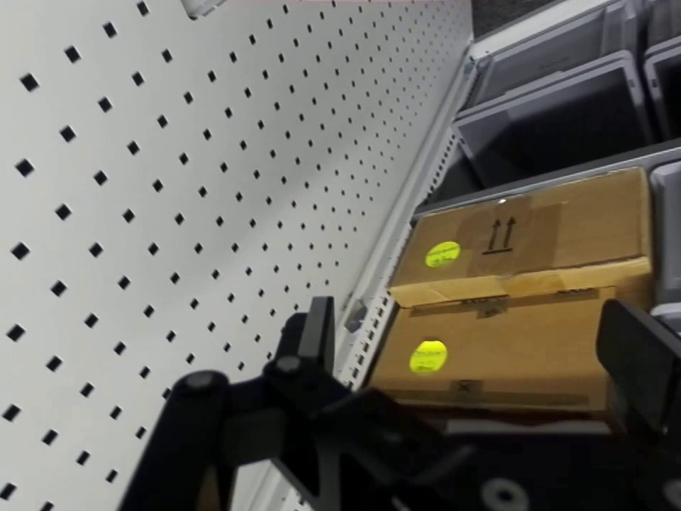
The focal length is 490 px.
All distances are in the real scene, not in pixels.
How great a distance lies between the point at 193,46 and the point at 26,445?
413mm

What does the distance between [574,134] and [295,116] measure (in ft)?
2.40

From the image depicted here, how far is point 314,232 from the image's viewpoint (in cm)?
75.3

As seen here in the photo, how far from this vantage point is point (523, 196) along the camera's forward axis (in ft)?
2.57

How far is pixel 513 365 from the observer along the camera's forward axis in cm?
64.4

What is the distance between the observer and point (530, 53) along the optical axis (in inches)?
44.66

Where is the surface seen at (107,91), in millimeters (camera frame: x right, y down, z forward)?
(-213, -151, 460)

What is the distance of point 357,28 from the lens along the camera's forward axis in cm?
79.3

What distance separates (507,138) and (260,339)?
0.84 metres

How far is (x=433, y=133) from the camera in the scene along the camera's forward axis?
3.533 feet

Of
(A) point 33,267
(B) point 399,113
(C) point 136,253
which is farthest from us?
(B) point 399,113

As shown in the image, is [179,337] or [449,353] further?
[449,353]

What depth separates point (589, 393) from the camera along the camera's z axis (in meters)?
0.55

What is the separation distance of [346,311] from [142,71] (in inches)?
18.32

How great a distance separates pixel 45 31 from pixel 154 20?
108mm

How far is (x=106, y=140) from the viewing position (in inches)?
18.28

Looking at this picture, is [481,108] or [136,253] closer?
[136,253]

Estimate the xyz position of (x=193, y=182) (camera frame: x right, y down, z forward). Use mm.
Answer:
(-162, -81, 548)

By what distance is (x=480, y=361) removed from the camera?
2.231ft

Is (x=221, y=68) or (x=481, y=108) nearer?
(x=221, y=68)

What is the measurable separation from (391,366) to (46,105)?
57.6 centimetres

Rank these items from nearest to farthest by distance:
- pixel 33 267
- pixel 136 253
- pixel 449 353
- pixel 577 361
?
pixel 33 267 < pixel 136 253 < pixel 577 361 < pixel 449 353

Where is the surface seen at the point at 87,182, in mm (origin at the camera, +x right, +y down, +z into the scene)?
(-228, -67, 453)
